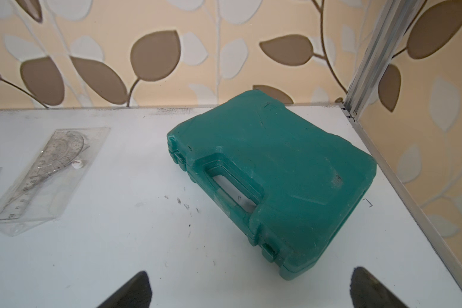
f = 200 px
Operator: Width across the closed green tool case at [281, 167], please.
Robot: roughly 9.4 in
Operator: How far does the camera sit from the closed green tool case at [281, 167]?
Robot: It's 9.7 in away.
